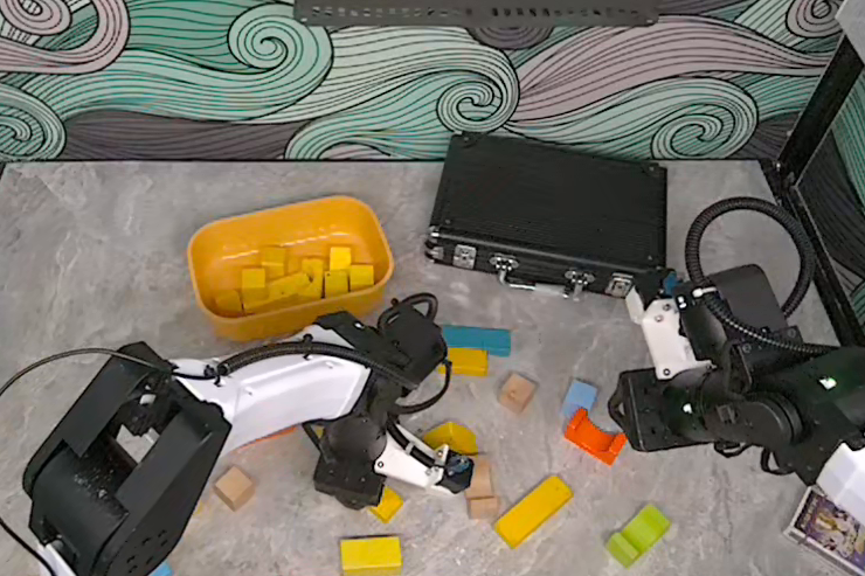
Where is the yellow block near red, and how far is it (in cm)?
(361, 557), 84.0 cm
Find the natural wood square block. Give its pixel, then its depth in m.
(516, 391), 0.973 m
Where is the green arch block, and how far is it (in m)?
(648, 529), 0.876 m
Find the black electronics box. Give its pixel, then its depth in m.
(510, 209), 1.121 m
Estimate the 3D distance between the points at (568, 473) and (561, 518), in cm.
5.0
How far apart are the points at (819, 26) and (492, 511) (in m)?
0.757
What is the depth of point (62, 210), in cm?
118.6
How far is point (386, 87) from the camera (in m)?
1.185
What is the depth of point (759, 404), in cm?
54.4
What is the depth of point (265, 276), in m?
1.063
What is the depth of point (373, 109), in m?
1.211
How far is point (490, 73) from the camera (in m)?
1.172
